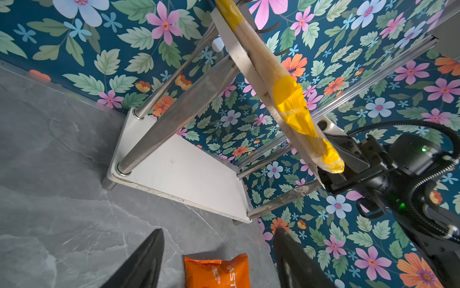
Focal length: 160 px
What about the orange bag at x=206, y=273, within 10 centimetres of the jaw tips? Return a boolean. false
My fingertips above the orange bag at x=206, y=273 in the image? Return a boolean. true
